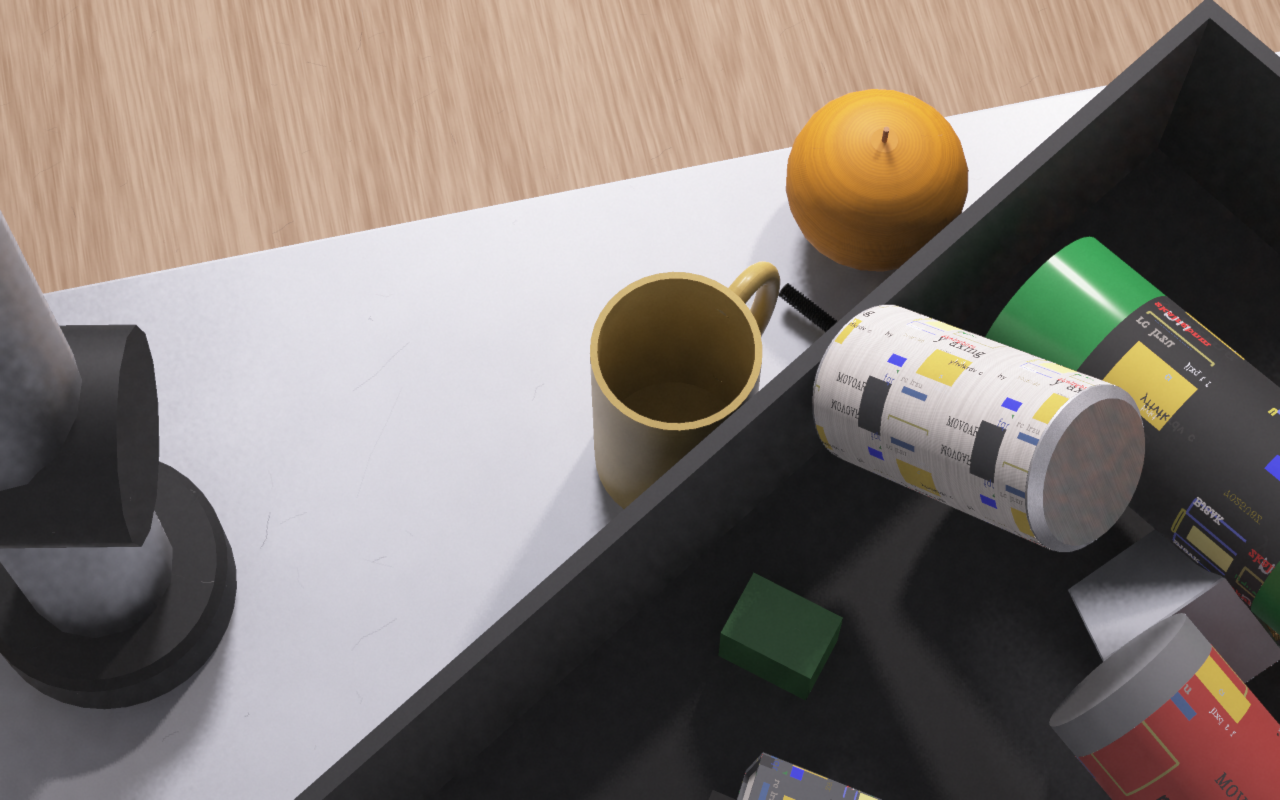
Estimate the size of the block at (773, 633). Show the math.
Physical span ≈ 4.4 cm
Edges: (732, 612), (826, 660)
Span in the image = √((826 − 732)² + (660 − 612)²) = 106 px
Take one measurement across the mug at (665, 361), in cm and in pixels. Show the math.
Physical span ≈ 10.1 cm
Edges: (593, 425), (774, 266)
Span in the image = √((774 − 593)² + (425 − 266)²) = 241 px
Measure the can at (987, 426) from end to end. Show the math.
Physical span ≈ 13.3 cm
Edges: (823, 356), (1134, 489)
Span in the image = √((1134 − 823)² + (489 − 356)²) = 338 px
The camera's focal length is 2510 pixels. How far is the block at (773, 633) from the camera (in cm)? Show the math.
Distance = focal length × physical span / span in the image = 2510 × 4.4 / 106 = 104.2 cm
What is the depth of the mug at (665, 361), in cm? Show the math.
Distance = focal length × physical span / span in the image = 2510 × 10.1 / 241 = 105.2 cm
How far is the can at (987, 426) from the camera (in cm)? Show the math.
Distance = focal length × physical span / span in the image = 2510 × 13.3 / 338 = 98.8 cm
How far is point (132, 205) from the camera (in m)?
1.930
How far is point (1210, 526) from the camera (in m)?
0.991
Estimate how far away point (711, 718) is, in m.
1.074
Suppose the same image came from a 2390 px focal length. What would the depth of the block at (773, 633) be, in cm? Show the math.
Distance = focal length × physical span / span in the image = 2390 × 4.4 / 106 = 99.2 cm
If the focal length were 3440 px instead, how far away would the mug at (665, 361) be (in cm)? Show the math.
Distance = focal length × physical span / span in the image = 3440 × 10.1 / 241 = 144.2 cm
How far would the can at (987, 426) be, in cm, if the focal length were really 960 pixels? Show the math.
Distance = focal length × physical span / span in the image = 960 × 13.3 / 338 = 37.8 cm
